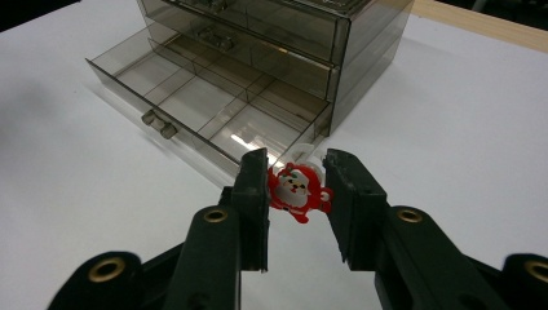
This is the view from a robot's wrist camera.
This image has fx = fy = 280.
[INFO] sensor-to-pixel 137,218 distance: 20 cm
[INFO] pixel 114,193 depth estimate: 21 cm
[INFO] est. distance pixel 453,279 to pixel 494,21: 44 cm
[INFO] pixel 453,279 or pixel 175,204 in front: Pixel 453,279
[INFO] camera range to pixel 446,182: 21 cm
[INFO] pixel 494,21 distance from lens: 36 cm
